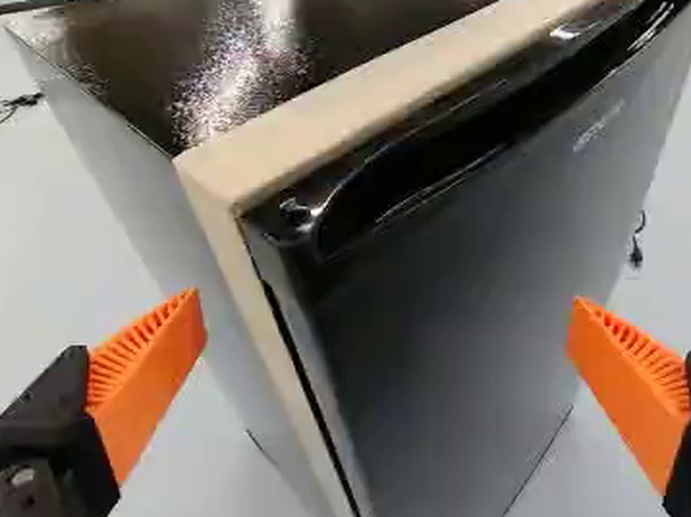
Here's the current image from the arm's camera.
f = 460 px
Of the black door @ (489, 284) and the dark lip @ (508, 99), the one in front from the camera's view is the dark lip.
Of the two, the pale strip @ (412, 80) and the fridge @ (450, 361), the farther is the fridge.
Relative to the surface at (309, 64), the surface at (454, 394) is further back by 8.1 centimetres.
